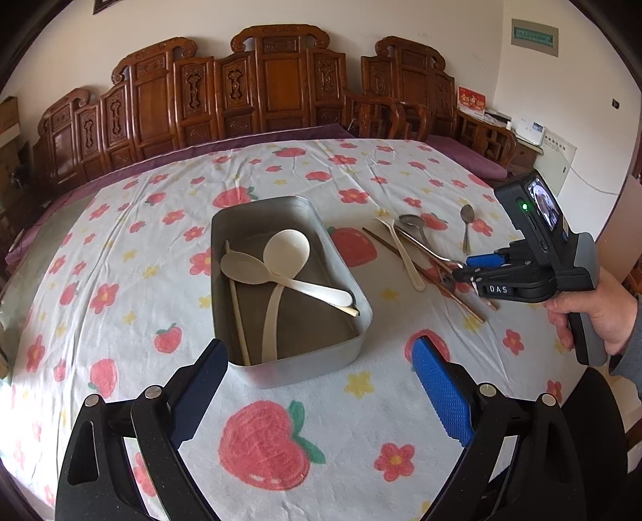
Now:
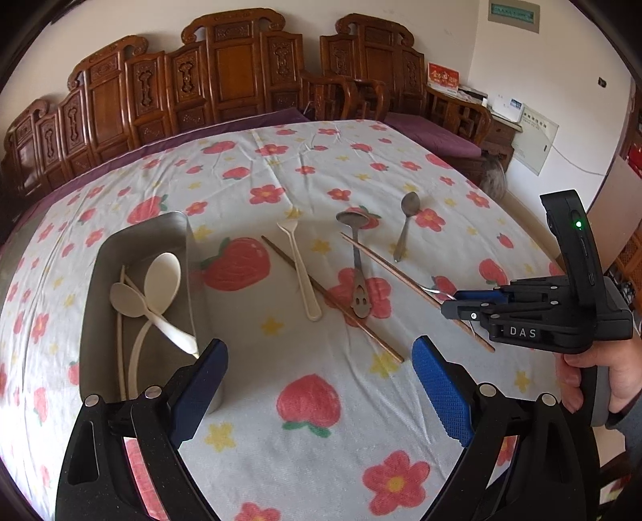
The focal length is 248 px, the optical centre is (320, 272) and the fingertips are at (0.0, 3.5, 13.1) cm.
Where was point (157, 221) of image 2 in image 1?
[271, 203]
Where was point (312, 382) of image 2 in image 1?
[427, 334]
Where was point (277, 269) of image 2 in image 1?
[382, 253]
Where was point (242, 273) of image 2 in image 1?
[353, 254]
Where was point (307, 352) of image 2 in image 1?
[419, 313]
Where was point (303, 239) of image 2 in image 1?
[398, 233]
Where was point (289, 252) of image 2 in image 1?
[390, 241]
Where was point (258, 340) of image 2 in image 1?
[381, 304]
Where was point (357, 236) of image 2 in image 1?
[434, 234]
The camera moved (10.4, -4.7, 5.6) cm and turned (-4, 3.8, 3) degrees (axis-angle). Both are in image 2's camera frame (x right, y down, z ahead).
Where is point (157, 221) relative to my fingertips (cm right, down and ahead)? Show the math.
Match in image 1: (271, 203)
Lens distortion: too large to triangulate
Estimated depth ~ 23.4 cm
Right of the camera ~ -18.7 cm
Down from the camera ~ -5.9 cm
Offset = (right, down, depth) - fingertips = (-18.7, -5.9, 23.4) - (0.0, 3.5, 13.1) = (-18.7, -9.4, 10.3) cm
Between the fingers? no
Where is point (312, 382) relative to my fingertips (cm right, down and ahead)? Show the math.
Match in image 1: (427, 334)
Lens distortion: too large to triangulate
Estimated depth ~ 18.7 cm
Right of the camera ~ -0.7 cm
Down from the camera ~ 8.9 cm
Offset = (right, down, depth) - fingertips = (-0.7, 8.9, 18.7) - (0.0, 3.5, 13.1) = (-0.7, 5.4, 5.6) cm
Between the fingers? no
